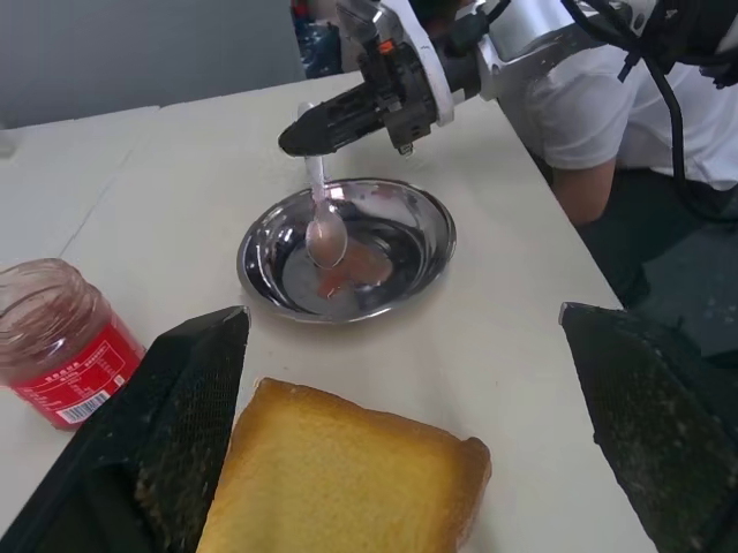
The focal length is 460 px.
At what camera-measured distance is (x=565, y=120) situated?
2.047ft

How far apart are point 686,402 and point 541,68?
0.27 metres

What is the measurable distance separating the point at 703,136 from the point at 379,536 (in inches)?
30.99

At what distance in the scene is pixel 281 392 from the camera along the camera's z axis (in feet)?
0.68

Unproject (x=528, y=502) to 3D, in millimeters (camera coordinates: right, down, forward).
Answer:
(63, 89, 179)

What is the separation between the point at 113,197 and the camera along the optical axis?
16.07 inches

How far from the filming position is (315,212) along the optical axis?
0.987 feet

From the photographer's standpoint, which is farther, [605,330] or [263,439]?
[263,439]

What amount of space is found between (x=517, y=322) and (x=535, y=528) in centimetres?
10.2

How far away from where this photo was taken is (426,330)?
0.811 ft

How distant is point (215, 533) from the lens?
0.550 ft

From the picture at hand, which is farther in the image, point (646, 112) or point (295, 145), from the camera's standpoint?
point (646, 112)

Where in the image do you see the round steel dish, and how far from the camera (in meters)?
[411, 248], 0.291 meters

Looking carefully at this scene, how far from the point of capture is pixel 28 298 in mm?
196

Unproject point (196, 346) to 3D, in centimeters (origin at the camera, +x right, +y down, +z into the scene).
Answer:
(-2.8, 1.1, 7.3)

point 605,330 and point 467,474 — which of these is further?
point 467,474

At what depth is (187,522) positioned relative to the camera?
6.6 centimetres

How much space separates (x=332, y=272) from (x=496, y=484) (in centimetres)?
15.6
